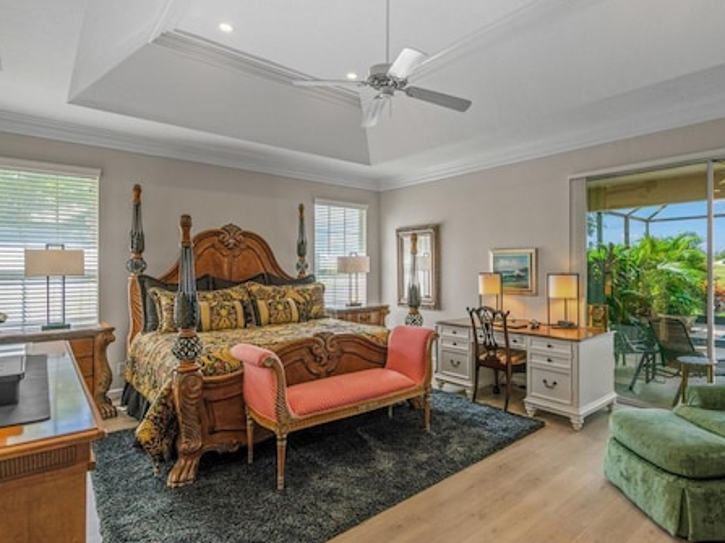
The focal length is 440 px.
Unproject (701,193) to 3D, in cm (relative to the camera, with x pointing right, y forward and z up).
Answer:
(310, 368, 71)

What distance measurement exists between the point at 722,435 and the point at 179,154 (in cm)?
548

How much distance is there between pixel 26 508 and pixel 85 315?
391 centimetres

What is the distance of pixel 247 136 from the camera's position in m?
4.74

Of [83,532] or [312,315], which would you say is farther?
[312,315]

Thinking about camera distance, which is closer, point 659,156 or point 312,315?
point 659,156

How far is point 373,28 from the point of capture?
126 inches

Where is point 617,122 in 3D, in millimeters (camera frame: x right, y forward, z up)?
(2489, 4010, 1456)

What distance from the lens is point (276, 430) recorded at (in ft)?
9.75

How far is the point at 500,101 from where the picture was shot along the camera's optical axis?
3882mm

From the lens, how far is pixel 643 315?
13.5 feet

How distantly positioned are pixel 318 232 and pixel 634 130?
4.08 meters

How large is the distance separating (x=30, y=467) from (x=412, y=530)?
6.27 ft

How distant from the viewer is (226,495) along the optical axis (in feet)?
9.45

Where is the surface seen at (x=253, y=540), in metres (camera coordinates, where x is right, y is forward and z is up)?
(-0.55, 2.42, -1.41)

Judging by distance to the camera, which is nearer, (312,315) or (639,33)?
(639,33)

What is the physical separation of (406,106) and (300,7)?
5.89ft

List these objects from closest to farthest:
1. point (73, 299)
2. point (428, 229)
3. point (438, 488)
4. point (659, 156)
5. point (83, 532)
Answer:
point (83, 532), point (438, 488), point (659, 156), point (73, 299), point (428, 229)

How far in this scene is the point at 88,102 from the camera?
3910 millimetres

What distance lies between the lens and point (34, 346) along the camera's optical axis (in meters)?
2.61

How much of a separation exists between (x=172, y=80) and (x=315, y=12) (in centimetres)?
157

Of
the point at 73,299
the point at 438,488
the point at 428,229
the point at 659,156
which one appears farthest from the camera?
the point at 428,229

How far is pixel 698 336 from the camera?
370 cm
